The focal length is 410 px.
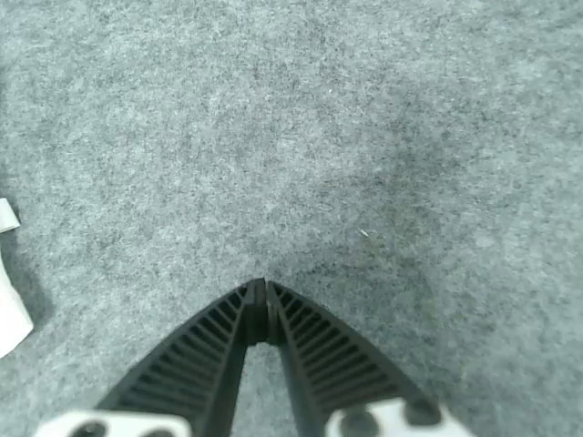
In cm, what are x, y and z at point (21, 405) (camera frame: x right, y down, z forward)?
(-10.0, 6.9, 15.2)

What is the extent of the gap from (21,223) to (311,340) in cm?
14.2

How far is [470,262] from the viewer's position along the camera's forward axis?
0.513ft

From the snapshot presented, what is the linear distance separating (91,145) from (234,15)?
0.301 feet

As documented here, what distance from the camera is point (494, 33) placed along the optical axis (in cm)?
18.6

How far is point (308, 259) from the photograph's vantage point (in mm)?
161

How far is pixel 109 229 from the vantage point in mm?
171

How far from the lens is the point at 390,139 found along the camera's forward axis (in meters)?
0.174

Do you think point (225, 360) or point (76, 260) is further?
point (76, 260)

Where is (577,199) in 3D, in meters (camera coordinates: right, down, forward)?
(0.112, -0.007, 0.161)

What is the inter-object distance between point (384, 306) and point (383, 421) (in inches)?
3.27

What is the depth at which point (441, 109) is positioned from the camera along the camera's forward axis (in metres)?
0.177

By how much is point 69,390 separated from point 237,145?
115 millimetres

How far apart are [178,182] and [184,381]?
0.104m

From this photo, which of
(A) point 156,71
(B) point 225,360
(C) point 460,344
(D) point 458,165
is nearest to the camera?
(B) point 225,360

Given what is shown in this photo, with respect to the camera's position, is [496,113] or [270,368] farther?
[496,113]

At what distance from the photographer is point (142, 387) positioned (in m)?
0.084

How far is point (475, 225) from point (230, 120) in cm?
11.1

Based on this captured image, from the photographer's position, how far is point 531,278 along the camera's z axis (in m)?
0.153

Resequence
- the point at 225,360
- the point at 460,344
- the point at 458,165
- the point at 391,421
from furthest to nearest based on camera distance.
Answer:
the point at 458,165 → the point at 460,344 → the point at 225,360 → the point at 391,421

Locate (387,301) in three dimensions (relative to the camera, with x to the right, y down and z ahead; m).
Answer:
(0.037, 0.031, 0.154)

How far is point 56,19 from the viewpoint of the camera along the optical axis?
0.681 ft
